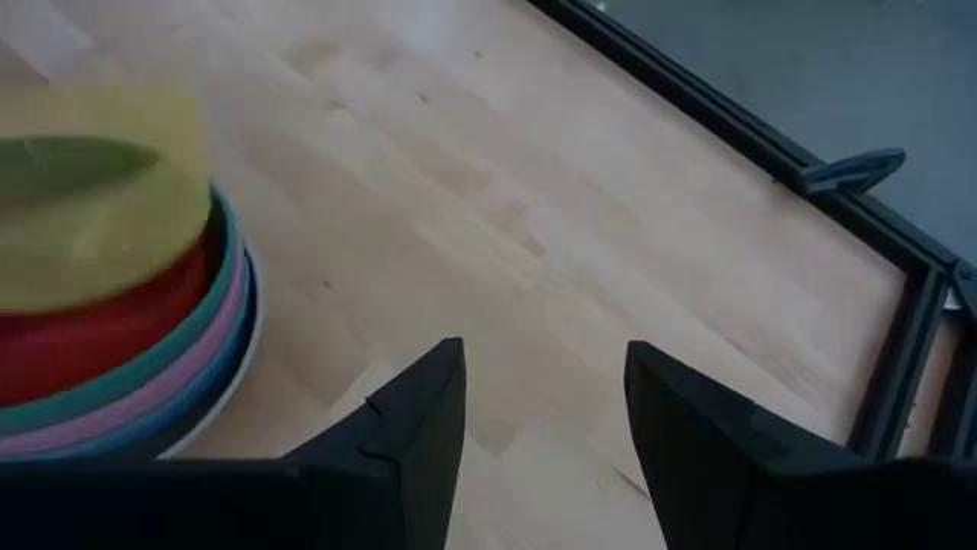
| the black frame rail at (916, 352) side relative to gripper (left/right) | Right. |
| the black frame rail at (916, 352) forward offset from the jaw tips along the gripper's pointing direction | 0.245 meters. |
